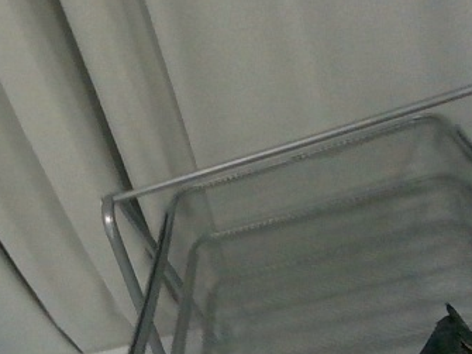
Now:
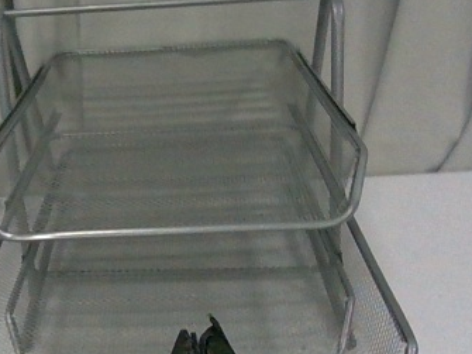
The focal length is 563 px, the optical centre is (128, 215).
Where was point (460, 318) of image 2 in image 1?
out of view
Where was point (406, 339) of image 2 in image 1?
out of view
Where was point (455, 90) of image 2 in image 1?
out of view
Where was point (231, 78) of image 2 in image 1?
[381, 170]
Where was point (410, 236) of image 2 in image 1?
out of view
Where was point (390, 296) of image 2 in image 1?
out of view
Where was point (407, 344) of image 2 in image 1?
out of view
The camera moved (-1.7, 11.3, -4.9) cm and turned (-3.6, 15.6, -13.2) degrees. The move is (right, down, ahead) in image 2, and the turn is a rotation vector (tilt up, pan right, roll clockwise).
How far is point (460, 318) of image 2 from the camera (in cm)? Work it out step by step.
In image 1: out of view, so can't triangulate
Depth by eye ≈ 48.8 cm
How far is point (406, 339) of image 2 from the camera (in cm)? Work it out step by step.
In image 1: out of view, so can't triangulate
Depth by eye ≈ 28.7 cm
